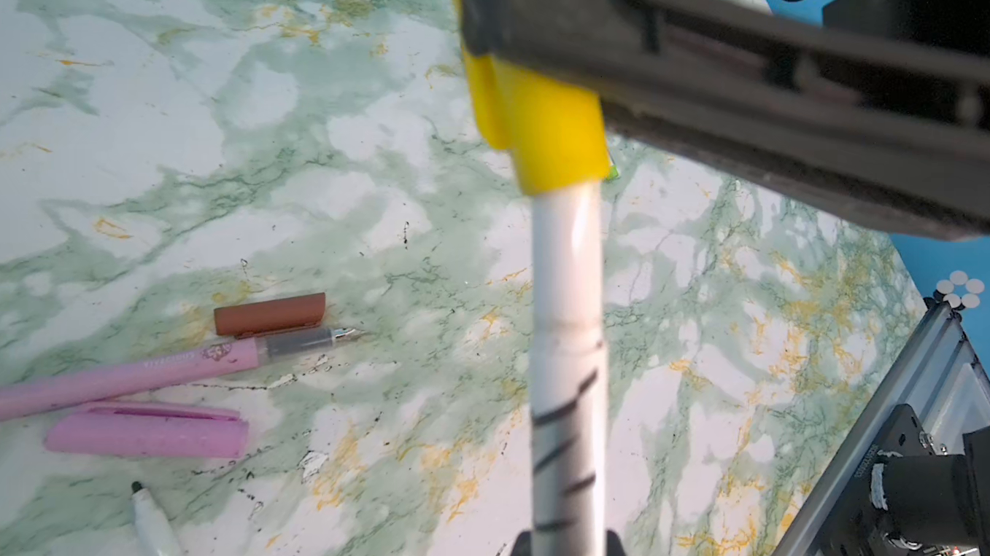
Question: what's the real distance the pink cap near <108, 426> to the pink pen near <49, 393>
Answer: 2.1 centimeters.

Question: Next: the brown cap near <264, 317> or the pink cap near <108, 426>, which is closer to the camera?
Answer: The pink cap.

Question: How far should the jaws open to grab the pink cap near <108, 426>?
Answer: 1.8 centimeters.

